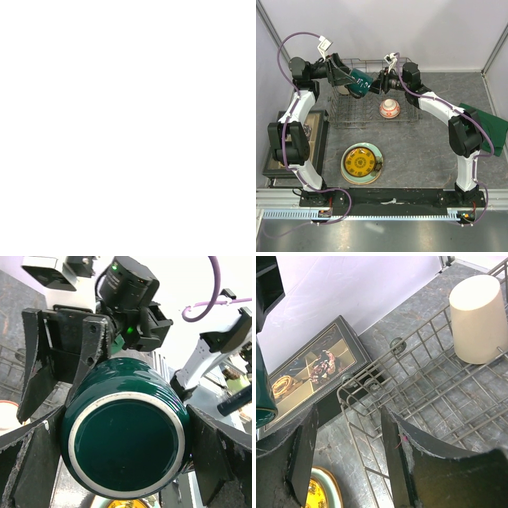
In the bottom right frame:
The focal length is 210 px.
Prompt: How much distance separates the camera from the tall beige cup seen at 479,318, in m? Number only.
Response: 0.280

